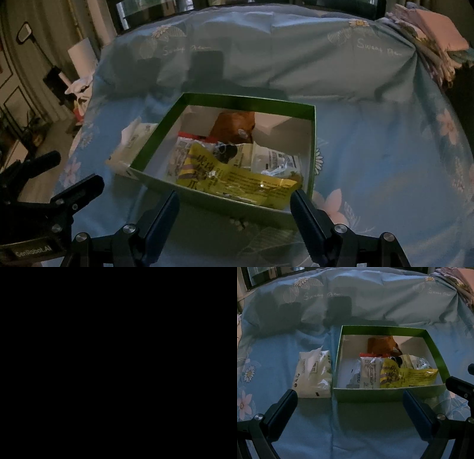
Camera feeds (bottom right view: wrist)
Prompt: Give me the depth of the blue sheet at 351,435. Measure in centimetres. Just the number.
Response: 22.4

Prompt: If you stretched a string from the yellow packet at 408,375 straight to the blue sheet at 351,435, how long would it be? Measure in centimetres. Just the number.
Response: 17.3

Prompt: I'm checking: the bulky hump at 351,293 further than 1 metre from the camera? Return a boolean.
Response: false

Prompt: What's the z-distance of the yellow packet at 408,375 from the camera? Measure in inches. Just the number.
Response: 9.9

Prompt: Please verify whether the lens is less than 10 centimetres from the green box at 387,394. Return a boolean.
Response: false

